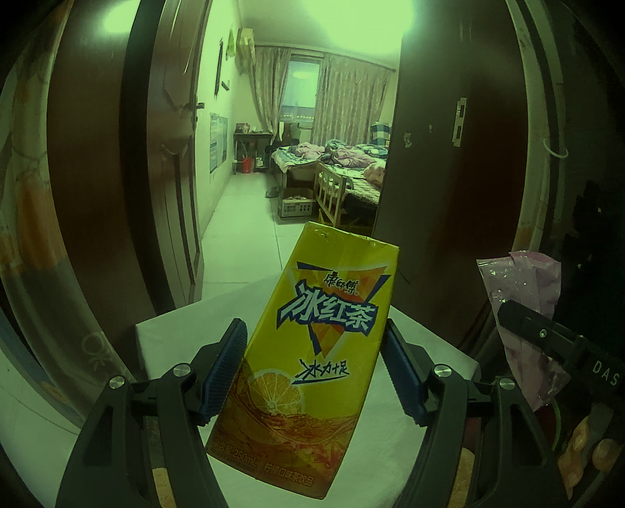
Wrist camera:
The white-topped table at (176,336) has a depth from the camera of 15.7 inches.
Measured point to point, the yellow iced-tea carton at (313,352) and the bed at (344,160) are 97.9 inches apart.
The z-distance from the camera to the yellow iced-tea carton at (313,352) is 3.7 inches.
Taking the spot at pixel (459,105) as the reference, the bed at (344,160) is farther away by 73.7 inches.
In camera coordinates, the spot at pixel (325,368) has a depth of 3.5 inches.
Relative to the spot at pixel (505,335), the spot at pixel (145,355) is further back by 8.4 inches.
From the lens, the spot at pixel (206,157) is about 65.6 inches away.
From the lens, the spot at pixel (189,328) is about 16.7 inches away.
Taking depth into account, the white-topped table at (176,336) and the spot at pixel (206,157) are 67.6 inches apart.
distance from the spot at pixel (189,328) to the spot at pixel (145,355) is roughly 4.4 inches
